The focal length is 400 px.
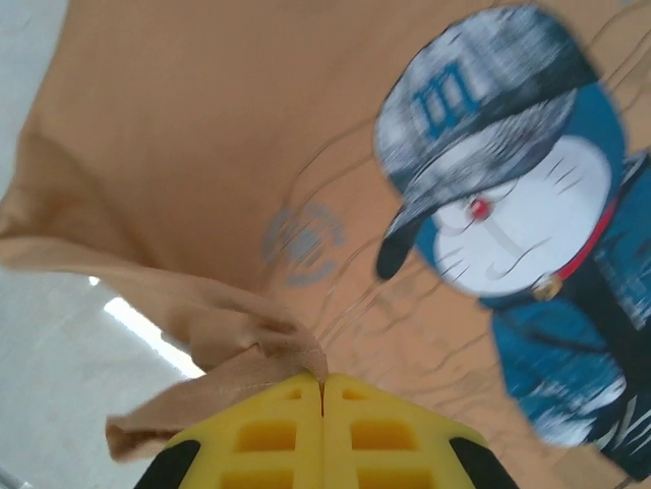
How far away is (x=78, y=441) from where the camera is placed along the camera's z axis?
0.218 metres

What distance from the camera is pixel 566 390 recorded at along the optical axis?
25.8cm

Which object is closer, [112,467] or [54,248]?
[54,248]

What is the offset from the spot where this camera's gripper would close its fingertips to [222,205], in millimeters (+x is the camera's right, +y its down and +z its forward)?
(-51, -56, 115)

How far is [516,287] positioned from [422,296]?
2.35 inches

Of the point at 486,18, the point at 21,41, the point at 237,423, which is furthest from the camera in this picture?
the point at 486,18

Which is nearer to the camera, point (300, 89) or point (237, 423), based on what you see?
point (237, 423)

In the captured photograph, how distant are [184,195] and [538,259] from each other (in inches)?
8.14

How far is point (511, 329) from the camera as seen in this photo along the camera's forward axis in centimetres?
24.4

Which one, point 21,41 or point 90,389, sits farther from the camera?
point 90,389

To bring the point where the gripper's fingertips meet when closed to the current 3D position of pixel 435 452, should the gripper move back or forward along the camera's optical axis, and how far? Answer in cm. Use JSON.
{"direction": "back", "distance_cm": 3.4}

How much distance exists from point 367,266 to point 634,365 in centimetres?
19.8

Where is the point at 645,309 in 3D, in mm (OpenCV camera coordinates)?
(211, 41, 256)

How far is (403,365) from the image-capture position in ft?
0.782

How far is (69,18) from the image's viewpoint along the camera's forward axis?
0.184 meters

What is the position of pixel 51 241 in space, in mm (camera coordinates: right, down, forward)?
(-128, -2, 188)

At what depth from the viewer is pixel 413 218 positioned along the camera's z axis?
0.733ft

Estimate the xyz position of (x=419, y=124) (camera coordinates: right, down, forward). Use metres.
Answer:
(0.054, -0.065, 0.215)

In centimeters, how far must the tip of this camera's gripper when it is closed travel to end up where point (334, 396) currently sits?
1.6

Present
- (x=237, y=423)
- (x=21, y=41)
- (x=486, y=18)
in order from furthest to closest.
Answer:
(x=486, y=18), (x=21, y=41), (x=237, y=423)

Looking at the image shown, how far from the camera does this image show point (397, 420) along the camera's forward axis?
70 mm

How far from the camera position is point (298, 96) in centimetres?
20.4

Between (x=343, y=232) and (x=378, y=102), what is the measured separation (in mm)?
71

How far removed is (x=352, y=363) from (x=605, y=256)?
0.170 meters

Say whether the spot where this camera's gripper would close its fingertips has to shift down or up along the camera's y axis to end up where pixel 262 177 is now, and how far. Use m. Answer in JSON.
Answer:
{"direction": "up", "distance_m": 0.071}

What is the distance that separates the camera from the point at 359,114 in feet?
0.688
